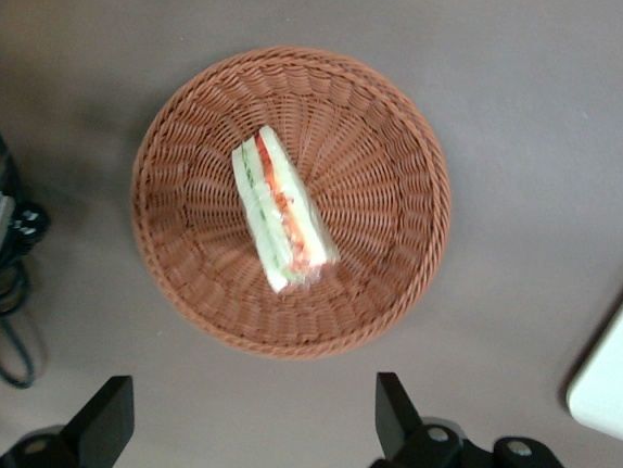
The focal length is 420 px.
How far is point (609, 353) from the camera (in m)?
0.469
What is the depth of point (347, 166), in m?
0.414
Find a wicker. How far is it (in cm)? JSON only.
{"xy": [363, 148], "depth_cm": 41.4}
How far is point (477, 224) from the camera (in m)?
0.440
